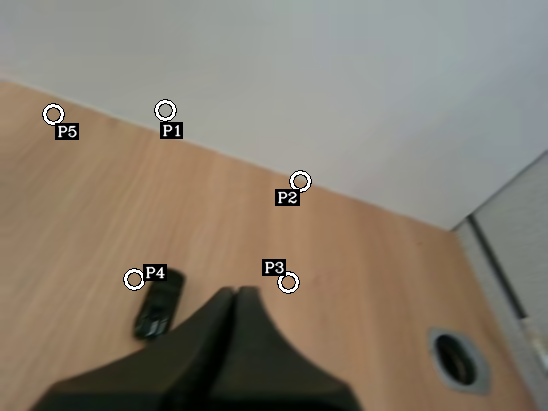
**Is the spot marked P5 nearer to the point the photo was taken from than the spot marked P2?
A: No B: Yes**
B

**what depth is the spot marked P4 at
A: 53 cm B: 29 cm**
B

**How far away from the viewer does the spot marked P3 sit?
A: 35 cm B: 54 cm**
A

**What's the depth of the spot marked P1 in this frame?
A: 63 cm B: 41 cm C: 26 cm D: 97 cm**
B

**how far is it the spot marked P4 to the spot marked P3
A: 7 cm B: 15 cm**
B

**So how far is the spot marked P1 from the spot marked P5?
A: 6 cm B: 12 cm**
B

